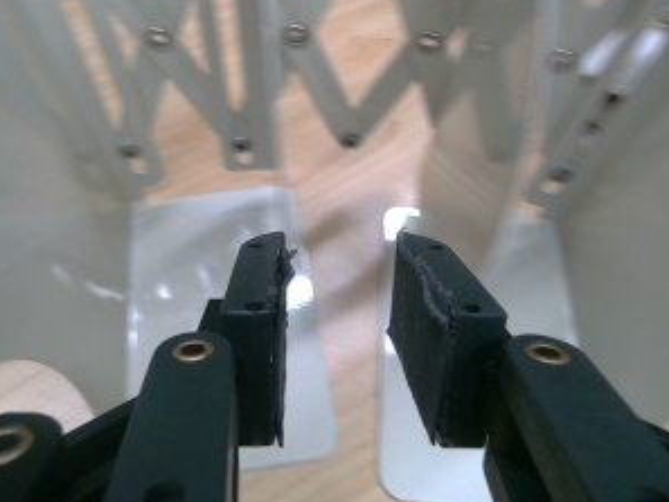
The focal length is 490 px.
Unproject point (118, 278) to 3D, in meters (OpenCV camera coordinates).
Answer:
(-0.100, 0.013, 0.218)

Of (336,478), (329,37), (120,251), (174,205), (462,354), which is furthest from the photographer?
(329,37)

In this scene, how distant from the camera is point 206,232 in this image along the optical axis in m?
0.241

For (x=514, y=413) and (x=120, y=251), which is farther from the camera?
(x=120, y=251)

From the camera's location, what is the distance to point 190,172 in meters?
0.261

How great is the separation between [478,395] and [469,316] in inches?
0.53

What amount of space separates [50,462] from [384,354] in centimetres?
17.4

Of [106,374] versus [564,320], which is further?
[564,320]

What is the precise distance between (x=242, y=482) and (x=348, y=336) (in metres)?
0.074

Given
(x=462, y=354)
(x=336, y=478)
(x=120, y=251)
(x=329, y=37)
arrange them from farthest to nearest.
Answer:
1. (x=329, y=37)
2. (x=120, y=251)
3. (x=336, y=478)
4. (x=462, y=354)

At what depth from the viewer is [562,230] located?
254 mm

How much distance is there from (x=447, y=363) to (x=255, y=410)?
0.031 metres

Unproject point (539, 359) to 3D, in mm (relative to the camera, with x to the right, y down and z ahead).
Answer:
(28, 15, 70)

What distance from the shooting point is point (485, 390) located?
0.078m

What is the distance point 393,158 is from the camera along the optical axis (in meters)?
0.274

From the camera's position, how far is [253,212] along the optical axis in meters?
0.249

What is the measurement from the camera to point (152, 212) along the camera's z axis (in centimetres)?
24.5

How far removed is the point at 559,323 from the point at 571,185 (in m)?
0.063

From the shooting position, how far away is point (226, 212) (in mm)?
248

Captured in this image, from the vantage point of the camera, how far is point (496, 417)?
2.96 inches

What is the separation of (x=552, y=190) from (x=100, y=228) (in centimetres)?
21.1

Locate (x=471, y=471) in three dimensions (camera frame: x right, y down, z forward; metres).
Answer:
(0.053, 0.085, 0.194)

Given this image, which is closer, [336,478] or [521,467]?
[521,467]
